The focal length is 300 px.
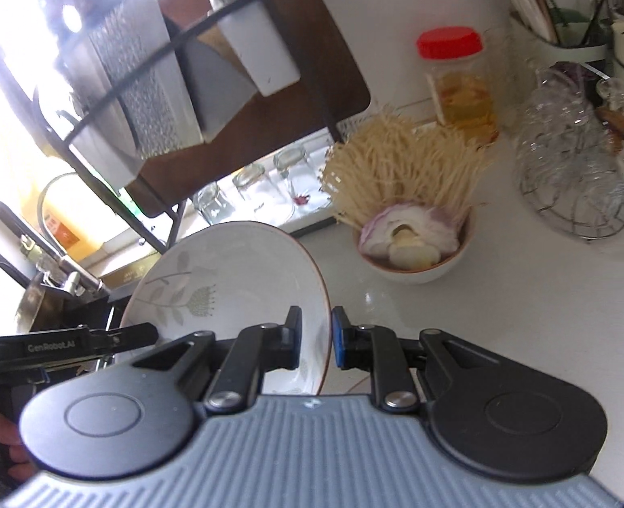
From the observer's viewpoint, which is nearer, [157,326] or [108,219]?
[157,326]

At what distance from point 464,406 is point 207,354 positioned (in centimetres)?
7.1

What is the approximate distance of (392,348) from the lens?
82 mm

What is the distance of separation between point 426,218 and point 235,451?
0.214 meters

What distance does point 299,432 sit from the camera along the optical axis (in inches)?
1.90

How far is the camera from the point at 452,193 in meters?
0.242

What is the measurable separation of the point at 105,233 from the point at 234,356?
773mm

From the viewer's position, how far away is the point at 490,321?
24.0cm

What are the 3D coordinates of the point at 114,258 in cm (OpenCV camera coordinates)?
(-50.0, 1.7, 64.3)

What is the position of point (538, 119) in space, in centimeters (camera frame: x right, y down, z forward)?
(21.7, -12.5, 20.3)

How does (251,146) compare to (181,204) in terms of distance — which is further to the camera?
(181,204)

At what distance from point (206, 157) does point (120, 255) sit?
44.0 cm

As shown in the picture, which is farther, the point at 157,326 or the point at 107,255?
the point at 107,255

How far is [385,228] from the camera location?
236 mm

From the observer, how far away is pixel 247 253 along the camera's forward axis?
0.644 feet

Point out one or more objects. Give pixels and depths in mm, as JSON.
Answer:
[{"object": "red-lidded jar", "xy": [454, 79], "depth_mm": 304}, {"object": "white bowl", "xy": [418, 266], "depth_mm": 239}]

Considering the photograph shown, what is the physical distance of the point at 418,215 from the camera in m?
0.224

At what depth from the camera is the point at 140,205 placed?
43.5 centimetres
